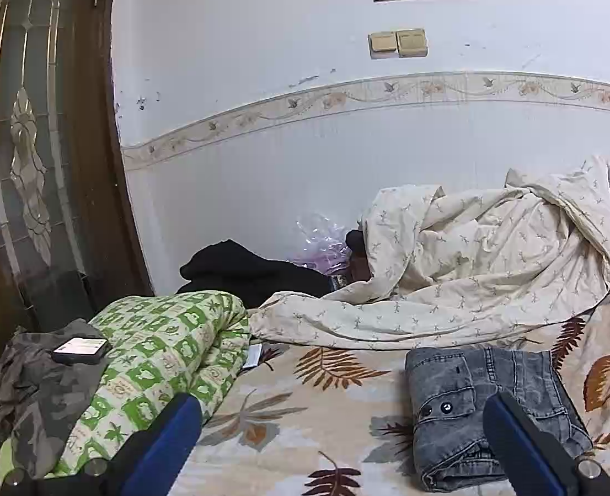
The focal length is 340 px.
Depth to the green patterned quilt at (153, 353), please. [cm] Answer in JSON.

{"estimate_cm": 40.7}

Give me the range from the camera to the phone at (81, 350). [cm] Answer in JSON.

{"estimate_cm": 37.1}

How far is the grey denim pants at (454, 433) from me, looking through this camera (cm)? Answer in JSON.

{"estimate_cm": 27.9}

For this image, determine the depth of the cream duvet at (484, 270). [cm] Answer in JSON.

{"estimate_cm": 63.8}

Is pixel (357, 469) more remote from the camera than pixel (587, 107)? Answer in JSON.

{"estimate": false}

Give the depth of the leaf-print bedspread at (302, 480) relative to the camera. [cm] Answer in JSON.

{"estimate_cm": 31.8}

